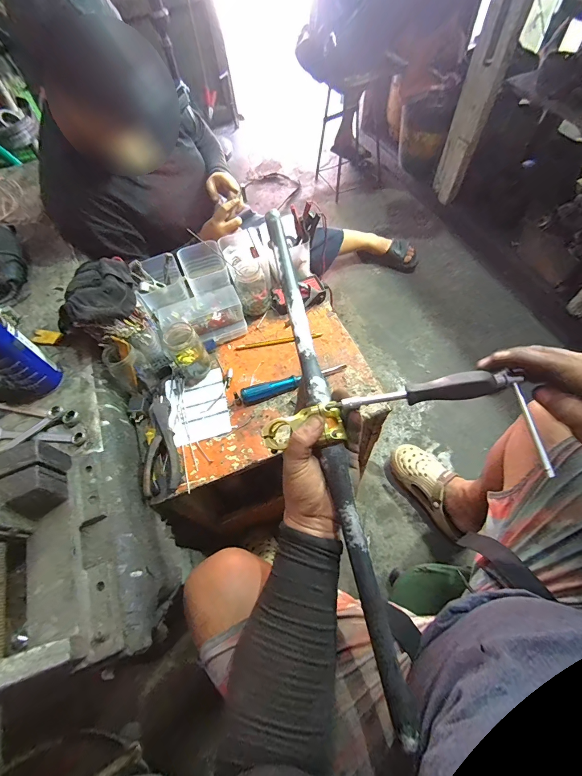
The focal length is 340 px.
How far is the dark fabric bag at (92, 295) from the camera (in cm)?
59.1
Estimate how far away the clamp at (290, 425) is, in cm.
38.1
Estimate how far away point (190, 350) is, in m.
0.592
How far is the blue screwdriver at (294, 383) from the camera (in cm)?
62.5
